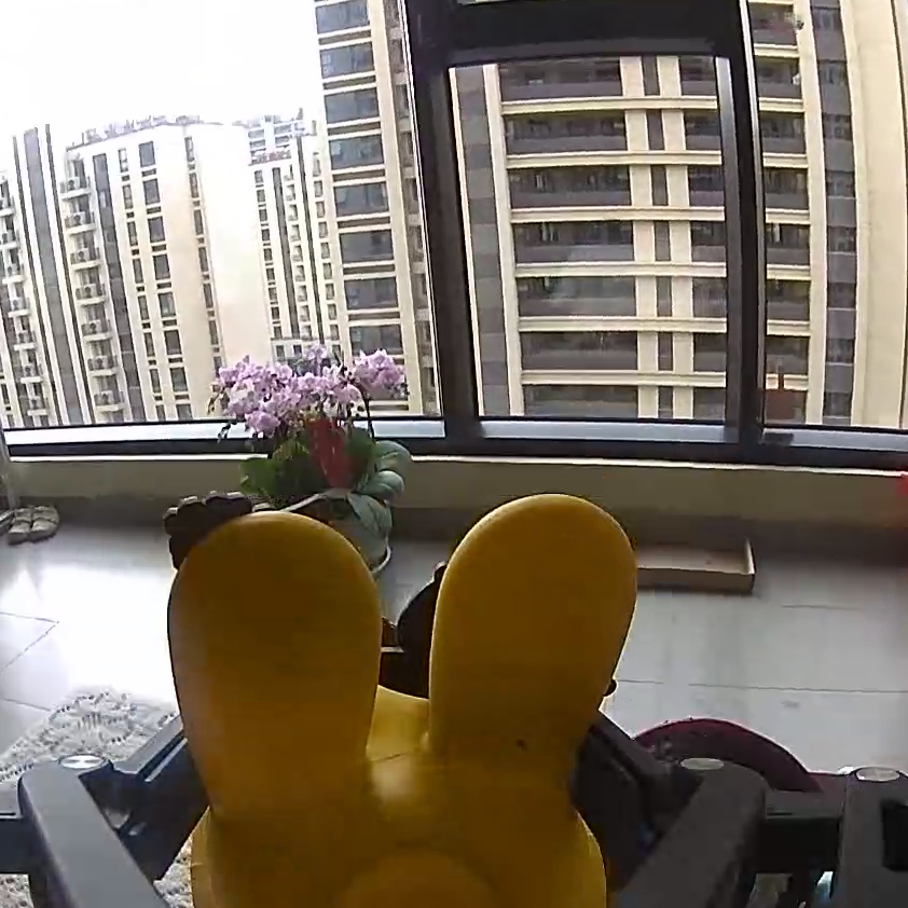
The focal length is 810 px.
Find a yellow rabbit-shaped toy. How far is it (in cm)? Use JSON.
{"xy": [369, 814], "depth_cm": 10.9}
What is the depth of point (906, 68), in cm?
129.7
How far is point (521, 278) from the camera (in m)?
1.791
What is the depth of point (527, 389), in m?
1.908
